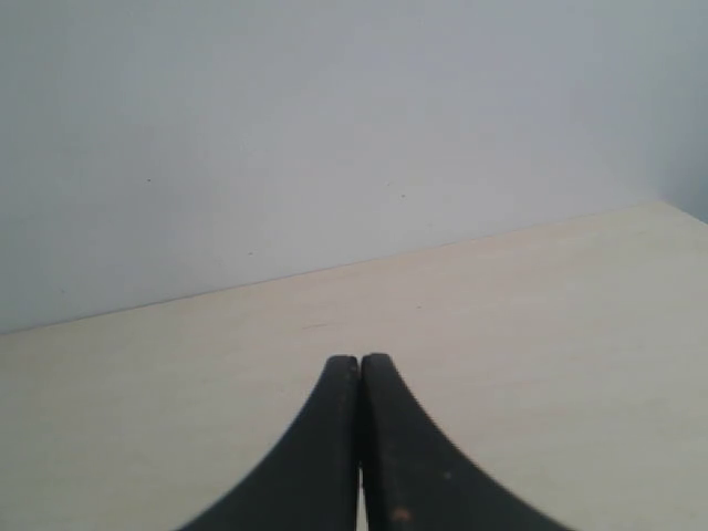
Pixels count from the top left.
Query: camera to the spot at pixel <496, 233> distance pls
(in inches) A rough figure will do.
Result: approx. 27 in
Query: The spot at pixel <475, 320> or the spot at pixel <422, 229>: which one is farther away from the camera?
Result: the spot at pixel <422, 229>
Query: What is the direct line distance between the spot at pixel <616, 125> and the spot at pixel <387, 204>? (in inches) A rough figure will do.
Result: approx. 11 in
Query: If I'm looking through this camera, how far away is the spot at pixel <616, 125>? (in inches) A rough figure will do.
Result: approx. 24 in
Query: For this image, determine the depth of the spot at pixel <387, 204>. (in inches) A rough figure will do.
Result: approx. 25 in
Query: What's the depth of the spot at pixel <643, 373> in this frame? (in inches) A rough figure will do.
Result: approx. 16 in
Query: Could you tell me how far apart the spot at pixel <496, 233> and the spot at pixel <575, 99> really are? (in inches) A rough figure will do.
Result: approx. 7 in
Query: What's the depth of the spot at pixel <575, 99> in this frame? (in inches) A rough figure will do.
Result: approx. 24 in
